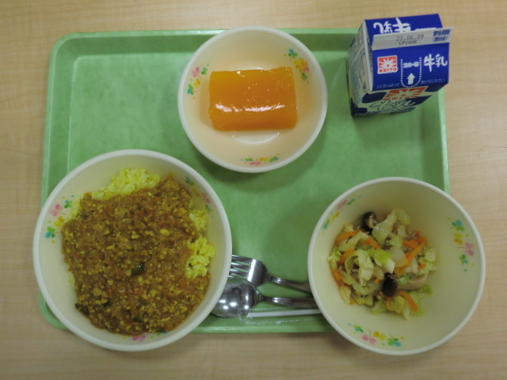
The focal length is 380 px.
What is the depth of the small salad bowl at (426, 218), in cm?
31.2
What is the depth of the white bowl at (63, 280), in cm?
31.8
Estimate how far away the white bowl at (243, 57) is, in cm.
33.6
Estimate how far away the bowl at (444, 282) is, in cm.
31.2
